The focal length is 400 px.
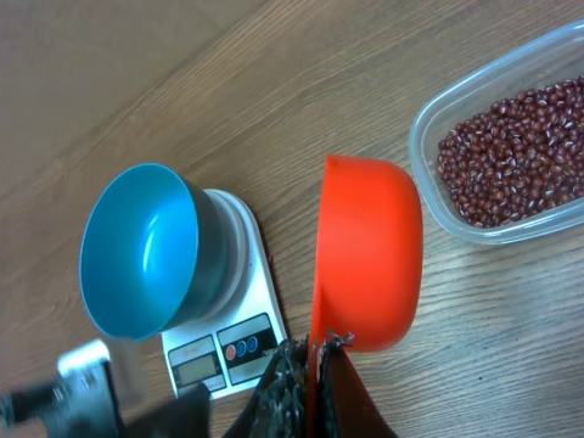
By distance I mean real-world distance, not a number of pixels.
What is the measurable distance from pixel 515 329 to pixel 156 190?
1.174 ft

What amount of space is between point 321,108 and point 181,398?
0.989ft

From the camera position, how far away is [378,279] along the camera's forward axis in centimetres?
9.4

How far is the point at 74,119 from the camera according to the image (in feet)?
2.040

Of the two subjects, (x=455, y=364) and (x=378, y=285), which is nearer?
(x=378, y=285)

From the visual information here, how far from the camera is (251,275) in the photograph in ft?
1.307

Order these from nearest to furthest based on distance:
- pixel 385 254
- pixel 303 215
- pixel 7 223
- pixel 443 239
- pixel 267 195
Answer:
pixel 385 254 < pixel 443 239 < pixel 303 215 < pixel 267 195 < pixel 7 223

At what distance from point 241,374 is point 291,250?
131mm

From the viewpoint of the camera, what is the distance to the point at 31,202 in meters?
0.709

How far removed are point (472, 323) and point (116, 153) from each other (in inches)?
20.98

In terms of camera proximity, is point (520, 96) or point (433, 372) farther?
point (433, 372)

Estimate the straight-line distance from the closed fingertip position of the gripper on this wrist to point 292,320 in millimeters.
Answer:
303

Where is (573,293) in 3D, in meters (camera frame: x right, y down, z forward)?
(0.204, 0.054, 0.270)

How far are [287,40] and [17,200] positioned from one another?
1.910 feet

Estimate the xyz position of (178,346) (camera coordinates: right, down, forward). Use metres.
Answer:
(-0.122, 0.138, 0.437)

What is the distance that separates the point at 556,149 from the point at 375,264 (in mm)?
235

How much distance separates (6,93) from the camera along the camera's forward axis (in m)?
0.554

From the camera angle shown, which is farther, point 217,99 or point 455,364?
point 217,99

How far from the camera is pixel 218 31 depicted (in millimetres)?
528

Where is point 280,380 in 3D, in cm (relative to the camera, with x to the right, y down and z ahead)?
(-0.2, 3.0, 7.3)

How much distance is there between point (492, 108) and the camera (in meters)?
0.288

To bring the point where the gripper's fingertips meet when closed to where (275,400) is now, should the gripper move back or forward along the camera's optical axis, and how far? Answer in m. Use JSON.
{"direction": "back", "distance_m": 0.029}

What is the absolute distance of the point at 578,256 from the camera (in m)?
0.272

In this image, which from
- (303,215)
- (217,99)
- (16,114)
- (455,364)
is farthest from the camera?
(16,114)

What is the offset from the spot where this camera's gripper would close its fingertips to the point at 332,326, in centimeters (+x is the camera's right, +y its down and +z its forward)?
(0.3, -0.8, 0.1)

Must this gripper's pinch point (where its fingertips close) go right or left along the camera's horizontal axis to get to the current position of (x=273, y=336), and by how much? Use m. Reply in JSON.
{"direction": "left", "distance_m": 0.024}

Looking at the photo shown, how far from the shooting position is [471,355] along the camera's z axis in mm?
299
